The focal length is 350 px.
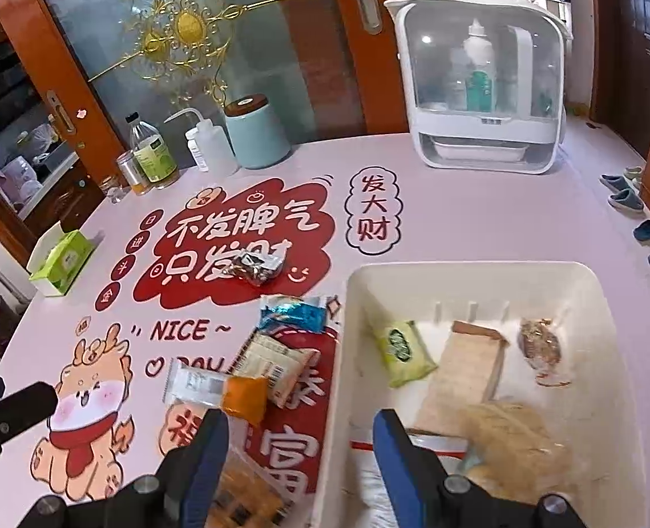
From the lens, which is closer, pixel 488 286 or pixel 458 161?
pixel 488 286

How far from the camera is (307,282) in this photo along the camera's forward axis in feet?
1.423

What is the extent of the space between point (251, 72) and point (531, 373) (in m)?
0.723

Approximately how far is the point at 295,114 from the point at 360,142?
17.6cm

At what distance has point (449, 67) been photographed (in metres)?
0.444

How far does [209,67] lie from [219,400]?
2.166ft

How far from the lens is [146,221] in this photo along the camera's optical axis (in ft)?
2.150

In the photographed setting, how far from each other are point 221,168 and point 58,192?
1.251m

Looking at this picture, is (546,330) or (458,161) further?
(458,161)

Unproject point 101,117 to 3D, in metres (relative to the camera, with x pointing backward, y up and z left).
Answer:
(-0.689, 0.397, 0.539)

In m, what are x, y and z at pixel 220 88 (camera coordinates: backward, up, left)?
(-0.670, 0.393, 0.215)

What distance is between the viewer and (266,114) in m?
0.615

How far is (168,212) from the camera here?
65.1 centimetres

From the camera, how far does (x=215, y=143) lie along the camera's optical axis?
2.131 ft

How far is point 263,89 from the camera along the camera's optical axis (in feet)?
2.264

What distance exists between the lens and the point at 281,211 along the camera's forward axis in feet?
1.819

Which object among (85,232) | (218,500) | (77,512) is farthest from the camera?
(85,232)

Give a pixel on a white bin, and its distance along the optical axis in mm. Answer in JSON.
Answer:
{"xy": [331, 447], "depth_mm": 210}
